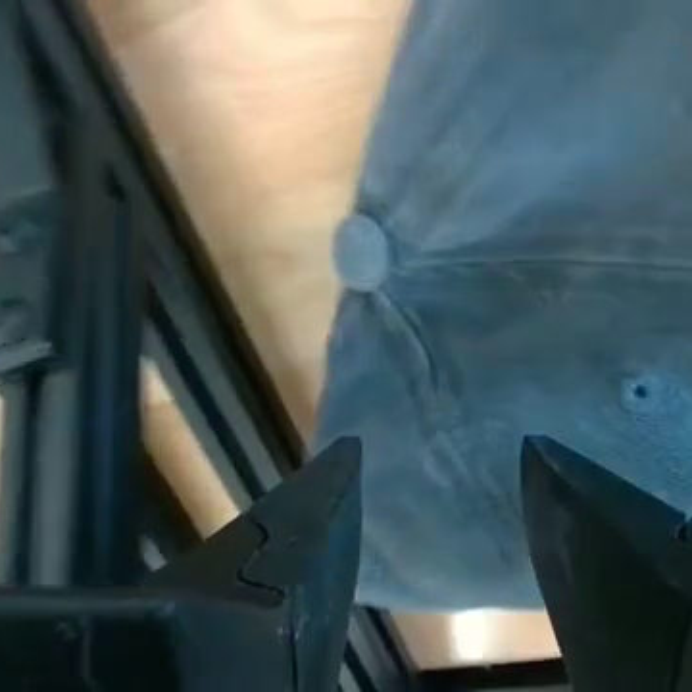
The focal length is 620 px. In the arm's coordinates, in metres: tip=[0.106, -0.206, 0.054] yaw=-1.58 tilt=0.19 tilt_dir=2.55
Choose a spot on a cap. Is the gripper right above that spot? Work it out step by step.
Cap: pixel (656, 243)
Where the gripper would land: (426, 375)
Offset right in the picture ≈ 0.043 m
Offset up in the picture ≈ 0.030 m
Picture right, in the arm's axes = (cos(yaw), sin(yaw)) = (cos(-1.58), sin(-1.58)) = (-0.009, -1.000)
Picture up, in the arm's axes = (-sin(yaw), cos(yaw)) = (1.000, -0.009)
Move = offset right * picture right + offset up * picture up = 0.043 * (-0.009, -1.000) + 0.030 * (1.000, -0.009) = (0.030, -0.043) m
New position = tip + move = (0.106, -0.206) + (0.030, -0.043) = (0.136, -0.249) m
Distance to move = sqrt(0.030^2 + (-0.043)^2) = 0.052 m
Lined up (within 0.02 m)? 0.052 >= 0.02, so no
